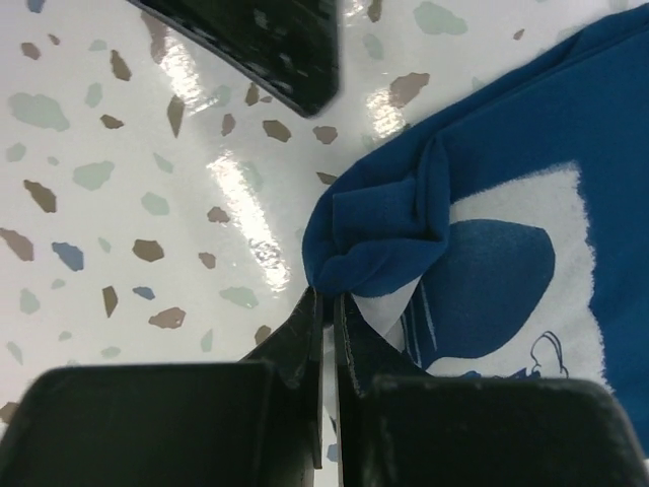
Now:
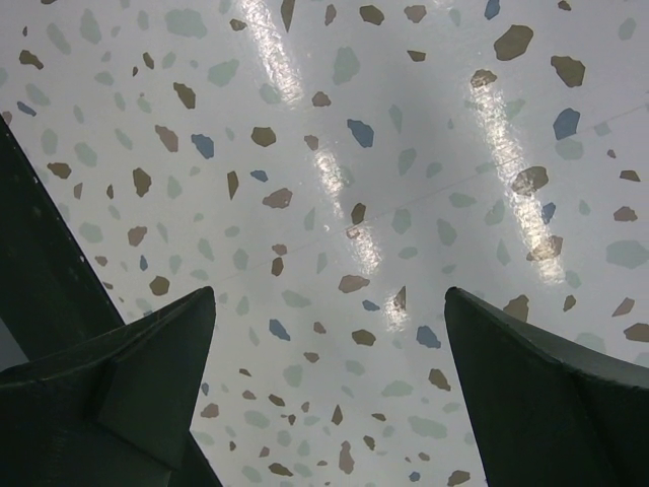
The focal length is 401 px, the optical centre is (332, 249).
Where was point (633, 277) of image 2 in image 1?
hidden
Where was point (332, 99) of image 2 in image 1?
[230, 216]
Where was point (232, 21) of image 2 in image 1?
[104, 117]
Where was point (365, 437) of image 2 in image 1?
out of view
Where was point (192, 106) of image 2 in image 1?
[52, 209]
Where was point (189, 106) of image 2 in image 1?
[47, 209]
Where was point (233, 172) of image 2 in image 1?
[110, 288]
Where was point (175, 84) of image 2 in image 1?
[27, 182]
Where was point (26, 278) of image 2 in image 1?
out of view
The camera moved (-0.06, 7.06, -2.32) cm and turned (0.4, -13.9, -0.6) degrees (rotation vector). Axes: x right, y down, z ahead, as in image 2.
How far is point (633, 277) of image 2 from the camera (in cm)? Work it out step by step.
Match in image 1: hidden, so can't triangulate
Depth by eye ≈ 21.8 cm
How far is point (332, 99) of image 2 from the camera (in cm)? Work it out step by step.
Match in image 1: (230, 216)
Lens distortion: small
Without the rotation = (230, 216) rotated by (-0.4, 13.9, 0.6) degrees = (330, 219)
Disparity in y = 219 − 99 = 120 px
Pixels from centre = 219 − 249 = -30 px
Depth = (focal length × move down − pixels from centre × move ahead) / disparity = (401 × 7.06 − (-30) × (-2.32)) / 120 = (2831.06 − 69.6) / 120 = 2761.46 / 120 = 23.0 cm
